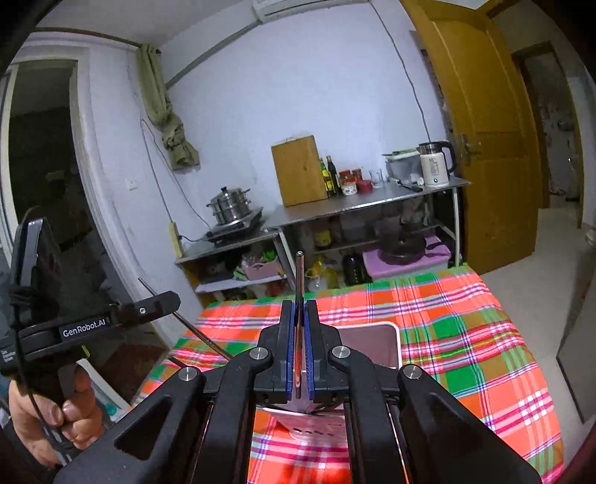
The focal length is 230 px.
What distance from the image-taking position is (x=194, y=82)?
1.297m

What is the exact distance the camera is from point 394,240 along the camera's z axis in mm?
1321

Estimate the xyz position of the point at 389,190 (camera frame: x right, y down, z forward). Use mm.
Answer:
(541, -346, 1220)

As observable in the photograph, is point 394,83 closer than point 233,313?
No

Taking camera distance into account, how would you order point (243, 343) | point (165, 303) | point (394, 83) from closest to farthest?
point (165, 303), point (243, 343), point (394, 83)

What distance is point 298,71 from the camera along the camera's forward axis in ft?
4.009

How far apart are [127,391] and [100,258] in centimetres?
114.2

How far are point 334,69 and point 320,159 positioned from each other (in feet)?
2.223

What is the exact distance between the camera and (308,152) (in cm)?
140.9

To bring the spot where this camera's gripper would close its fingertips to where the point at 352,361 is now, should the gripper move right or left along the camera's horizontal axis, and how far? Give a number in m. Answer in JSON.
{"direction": "right", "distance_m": 0.019}

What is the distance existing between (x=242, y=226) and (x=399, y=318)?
3.411ft

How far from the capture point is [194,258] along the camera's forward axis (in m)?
1.324

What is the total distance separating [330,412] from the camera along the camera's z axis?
17.5cm

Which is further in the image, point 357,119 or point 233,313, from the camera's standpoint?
point 357,119

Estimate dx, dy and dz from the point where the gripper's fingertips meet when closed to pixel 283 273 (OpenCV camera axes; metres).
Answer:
(-0.075, 0.101, 1.205)

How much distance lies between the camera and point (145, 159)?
1.180m

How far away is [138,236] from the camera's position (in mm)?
1107

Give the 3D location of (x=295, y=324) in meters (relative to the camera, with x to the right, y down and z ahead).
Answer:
(0.000, 0.036, 0.108)

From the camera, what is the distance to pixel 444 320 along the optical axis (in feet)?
1.082

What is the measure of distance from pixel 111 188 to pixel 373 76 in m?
1.776

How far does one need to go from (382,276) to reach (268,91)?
142.7 cm

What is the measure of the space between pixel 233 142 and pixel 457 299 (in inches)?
63.77

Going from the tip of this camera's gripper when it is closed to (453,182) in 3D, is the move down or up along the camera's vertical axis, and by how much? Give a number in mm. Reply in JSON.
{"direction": "up", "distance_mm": 400}

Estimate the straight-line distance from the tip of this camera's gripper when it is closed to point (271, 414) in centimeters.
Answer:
16.6

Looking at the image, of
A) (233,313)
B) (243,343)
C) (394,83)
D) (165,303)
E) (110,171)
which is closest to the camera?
(165,303)

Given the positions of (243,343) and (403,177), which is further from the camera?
(403,177)

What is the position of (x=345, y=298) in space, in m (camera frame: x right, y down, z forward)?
(0.111, 0.111, 0.507)
